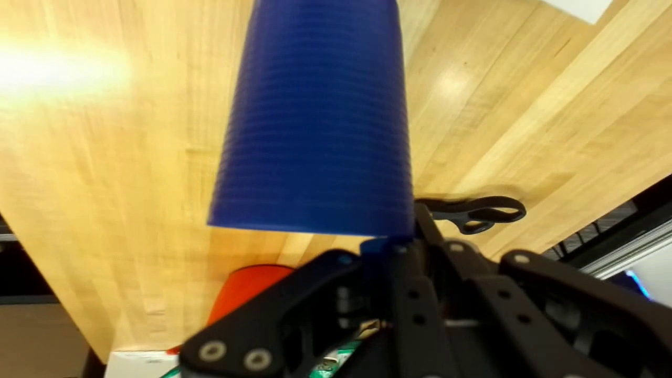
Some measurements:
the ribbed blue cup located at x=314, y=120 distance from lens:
0.12 metres.
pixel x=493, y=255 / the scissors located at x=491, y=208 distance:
0.14 metres.
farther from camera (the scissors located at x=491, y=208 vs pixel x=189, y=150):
The scissors located at x=491, y=208.
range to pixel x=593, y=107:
0.29 metres.
